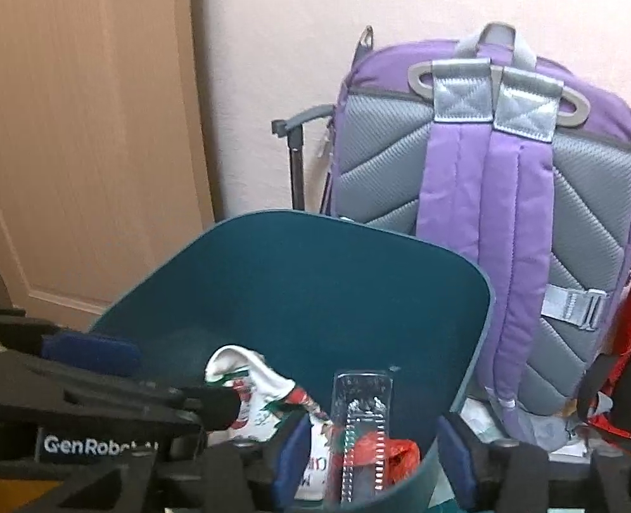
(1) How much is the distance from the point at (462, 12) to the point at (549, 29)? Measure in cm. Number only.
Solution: 10.5
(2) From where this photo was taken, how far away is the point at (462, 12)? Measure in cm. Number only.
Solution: 49.4
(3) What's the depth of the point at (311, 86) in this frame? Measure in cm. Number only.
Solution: 66.4
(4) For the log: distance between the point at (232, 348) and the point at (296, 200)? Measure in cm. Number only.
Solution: 30.6
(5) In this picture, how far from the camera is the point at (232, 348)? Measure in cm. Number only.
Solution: 41.2
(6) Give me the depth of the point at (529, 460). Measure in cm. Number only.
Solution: 7.9
